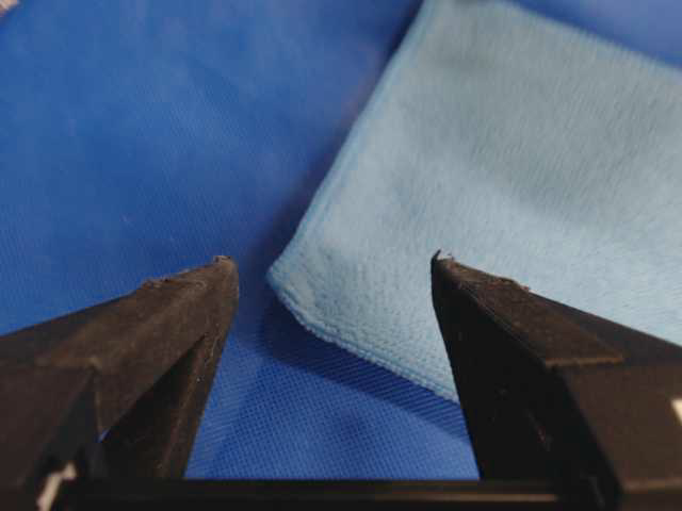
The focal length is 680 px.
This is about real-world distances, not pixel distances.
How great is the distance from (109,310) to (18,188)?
0.428 feet

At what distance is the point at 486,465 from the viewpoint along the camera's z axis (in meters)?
0.126

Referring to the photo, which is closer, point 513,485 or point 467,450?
point 513,485

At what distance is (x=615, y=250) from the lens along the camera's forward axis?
214mm

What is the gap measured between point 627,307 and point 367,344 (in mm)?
81

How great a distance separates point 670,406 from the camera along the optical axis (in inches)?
3.47

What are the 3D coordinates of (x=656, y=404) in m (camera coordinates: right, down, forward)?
(0.043, 0.020, 0.088)

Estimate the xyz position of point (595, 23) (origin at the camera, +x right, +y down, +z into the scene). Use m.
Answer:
(0.101, -0.086, 0.257)

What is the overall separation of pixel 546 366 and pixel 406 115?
156 millimetres

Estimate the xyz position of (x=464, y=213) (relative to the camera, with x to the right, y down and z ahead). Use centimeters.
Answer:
(4.4, -1.2, 22.1)

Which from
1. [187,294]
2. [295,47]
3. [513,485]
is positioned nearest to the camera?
[513,485]

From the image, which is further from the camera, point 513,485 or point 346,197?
point 346,197

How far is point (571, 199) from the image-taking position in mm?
222

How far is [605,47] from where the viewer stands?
0.251 meters

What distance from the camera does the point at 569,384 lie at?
89 mm

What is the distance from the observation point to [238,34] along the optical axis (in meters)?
0.256

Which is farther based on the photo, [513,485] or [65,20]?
[65,20]

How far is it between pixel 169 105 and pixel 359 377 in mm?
119

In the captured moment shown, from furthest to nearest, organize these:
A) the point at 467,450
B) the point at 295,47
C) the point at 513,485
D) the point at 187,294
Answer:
the point at 295,47 > the point at 467,450 > the point at 187,294 > the point at 513,485

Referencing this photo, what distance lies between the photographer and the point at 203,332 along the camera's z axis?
13.7cm

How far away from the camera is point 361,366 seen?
0.199 meters

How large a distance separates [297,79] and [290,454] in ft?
0.435

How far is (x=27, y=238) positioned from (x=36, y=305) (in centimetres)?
2.4
